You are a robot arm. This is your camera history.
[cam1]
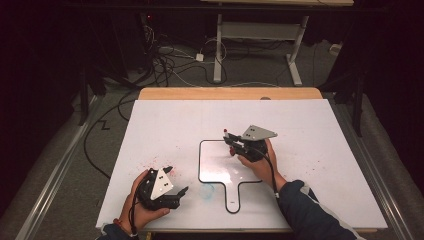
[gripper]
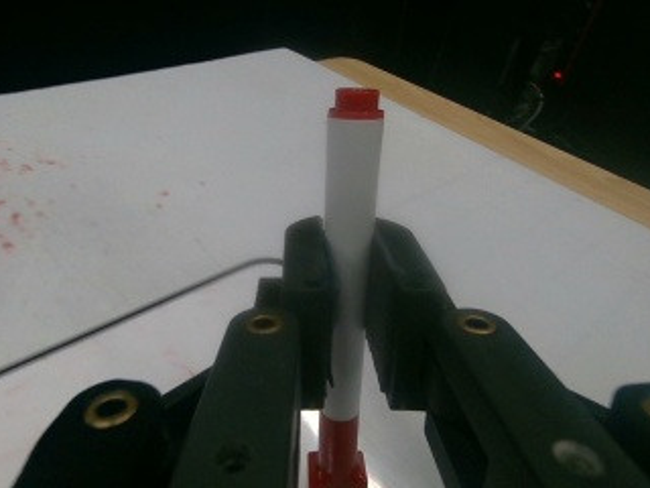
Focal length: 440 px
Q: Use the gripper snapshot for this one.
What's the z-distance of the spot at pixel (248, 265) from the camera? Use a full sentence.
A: The camera sees the spot at pixel (248, 265) at a depth of 214 millimeters.
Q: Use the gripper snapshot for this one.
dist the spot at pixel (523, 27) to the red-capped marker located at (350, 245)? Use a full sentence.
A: The vector from the spot at pixel (523, 27) to the red-capped marker located at (350, 245) has a length of 1691 millimeters.
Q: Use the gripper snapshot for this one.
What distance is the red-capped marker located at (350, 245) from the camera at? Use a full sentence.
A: The range from the camera to the red-capped marker located at (350, 245) is 93 millimeters.
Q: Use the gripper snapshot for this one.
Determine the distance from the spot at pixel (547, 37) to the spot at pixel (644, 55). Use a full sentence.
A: The estimated distance from the spot at pixel (644, 55) to the spot at pixel (547, 37) is 323 millimeters.
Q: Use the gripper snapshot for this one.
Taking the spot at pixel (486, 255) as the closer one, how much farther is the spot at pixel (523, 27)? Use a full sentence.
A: The depth gap between the spot at pixel (486, 255) and the farther spot at pixel (523, 27) is 1235 millimeters.
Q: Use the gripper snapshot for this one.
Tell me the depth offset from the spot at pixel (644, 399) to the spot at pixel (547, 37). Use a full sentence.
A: Depth-wise, the spot at pixel (547, 37) exceeds the spot at pixel (644, 399) by 1569 millimeters.
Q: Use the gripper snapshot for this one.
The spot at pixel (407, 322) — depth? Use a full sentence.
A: The spot at pixel (407, 322) is at a depth of 77 millimeters.
